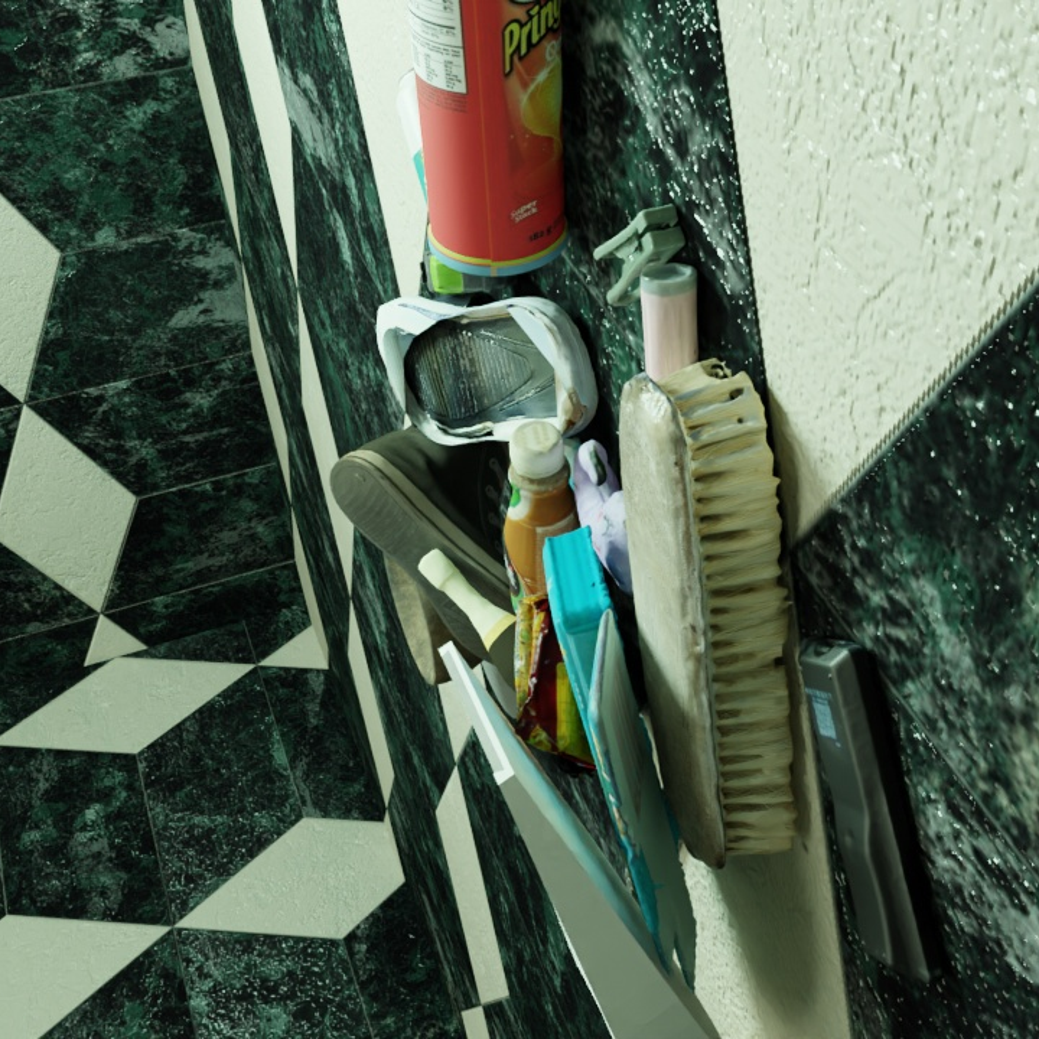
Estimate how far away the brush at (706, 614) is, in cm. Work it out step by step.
Edges: (686, 366), (738, 855)
Physical span parallel to the image plane ≈ 23.8 cm
Span in the image = √((738 − 686)² + (855 − 366)²) = 492 px
Focal length ≈ 1320 px
Distance from the camera = focal length × physical span / span in the image = 1320 × 23.8 / 492 = 63.9 cm
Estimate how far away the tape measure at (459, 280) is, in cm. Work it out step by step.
Edges: (422, 267), (509, 295)
Physical span parallel to the image plane ≈ 6.1 cm
Span in the image = √((509 − 422)² + (295 − 267)²) = 91 px
Distance from the camera = focal length × physical span / span in the image = 1320 × 6.1 / 91 = 88.5 cm
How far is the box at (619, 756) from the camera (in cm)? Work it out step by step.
Edges: (560, 535), (687, 986)
Physical span parallel to the image plane ≈ 25.3 cm
Span in the image = √((687 − 560)² + (986 − 535)²) = 469 px
Distance from the camera = focal length × physical span / span in the image = 1320 × 25.3 / 469 = 71.2 cm
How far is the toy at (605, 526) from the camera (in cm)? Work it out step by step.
Edges: (594, 439), (622, 591)
Physical span parallel to the image plane ≈ 9.0 cm
Span in the image = √((622 − 594)² + (591 − 439)²) = 155 px
Distance from the camera = focal length × physical span / span in the image = 1320 × 9.0 / 155 = 76.6 cm
